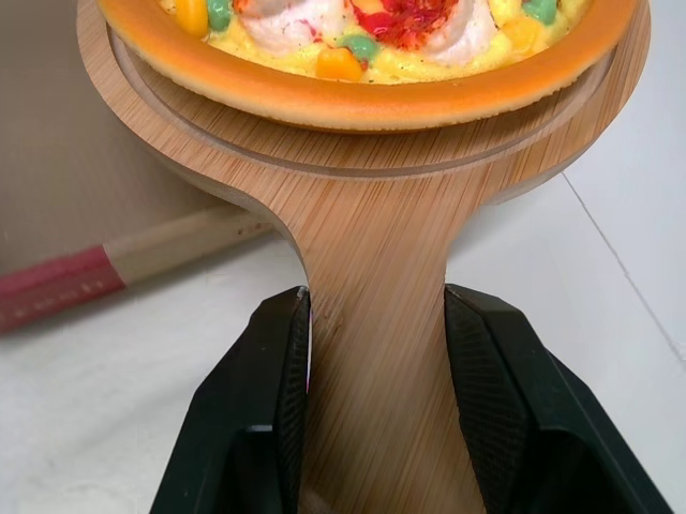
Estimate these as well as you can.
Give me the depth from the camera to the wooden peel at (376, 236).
101 mm, roughly.
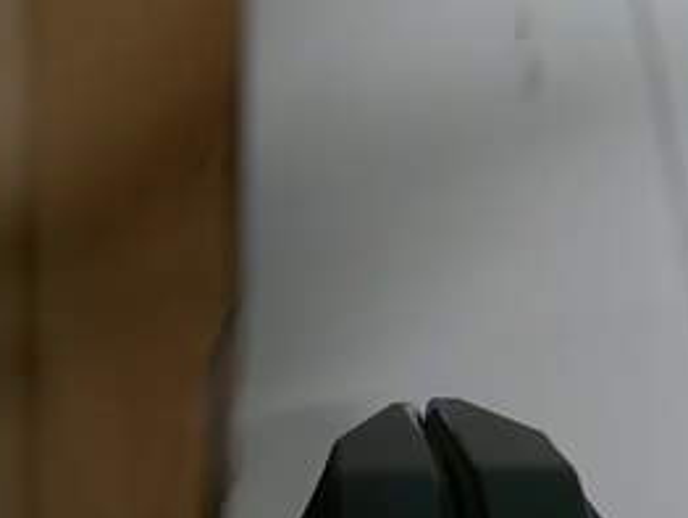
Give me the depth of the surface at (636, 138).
152 mm, roughly.
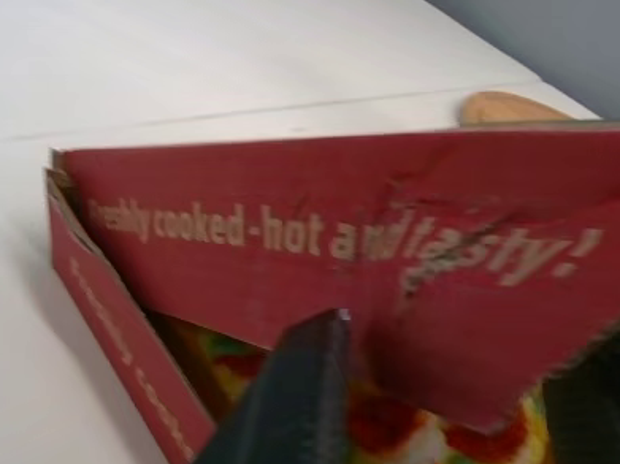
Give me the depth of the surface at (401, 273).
95 mm, roughly.
